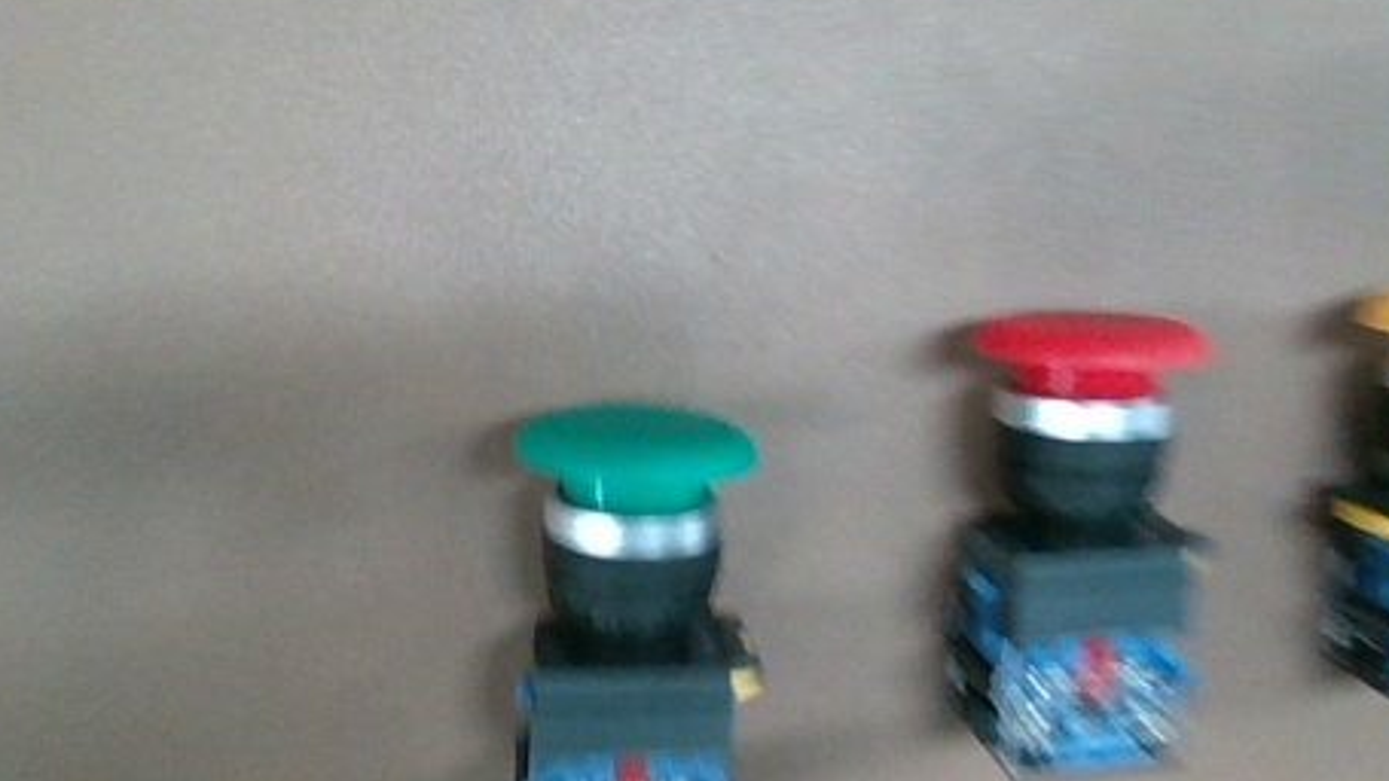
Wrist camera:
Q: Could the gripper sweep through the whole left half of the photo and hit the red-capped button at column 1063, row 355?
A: No.
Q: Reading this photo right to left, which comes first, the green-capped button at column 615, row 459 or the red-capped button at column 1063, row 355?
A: The red-capped button.
